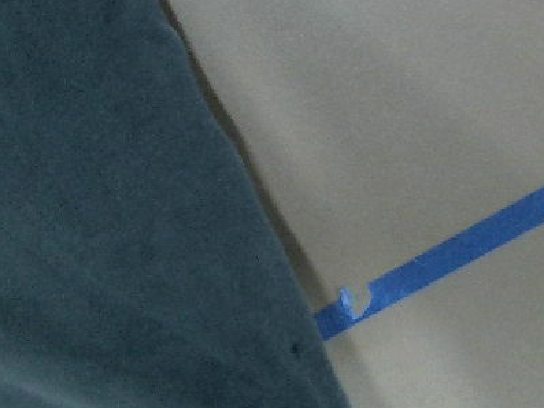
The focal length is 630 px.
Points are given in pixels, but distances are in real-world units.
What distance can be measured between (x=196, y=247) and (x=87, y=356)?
0.166 ft

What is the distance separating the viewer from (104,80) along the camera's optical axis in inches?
8.41

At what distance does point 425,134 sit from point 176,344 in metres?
0.104

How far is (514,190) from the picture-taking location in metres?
0.196

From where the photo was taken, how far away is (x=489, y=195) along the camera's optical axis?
0.198 meters

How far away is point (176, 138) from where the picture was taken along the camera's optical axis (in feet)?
0.693

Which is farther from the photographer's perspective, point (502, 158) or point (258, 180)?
point (258, 180)

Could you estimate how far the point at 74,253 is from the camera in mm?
217

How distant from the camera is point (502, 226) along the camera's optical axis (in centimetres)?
19.8

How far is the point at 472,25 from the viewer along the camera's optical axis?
193 mm

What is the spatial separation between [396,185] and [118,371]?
108 millimetres

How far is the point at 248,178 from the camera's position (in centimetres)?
21.2

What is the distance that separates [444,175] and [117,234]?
0.109 m

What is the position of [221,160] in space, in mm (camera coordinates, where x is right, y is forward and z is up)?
(-17, 210, 14)

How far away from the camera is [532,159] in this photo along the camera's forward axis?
0.193 m

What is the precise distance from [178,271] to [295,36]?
0.086 metres

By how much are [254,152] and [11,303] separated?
9.6 centimetres

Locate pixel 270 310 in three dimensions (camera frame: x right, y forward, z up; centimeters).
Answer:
(0.0, 20.0, -3.3)

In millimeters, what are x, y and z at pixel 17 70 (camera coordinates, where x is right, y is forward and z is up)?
(-87, 219, 46)
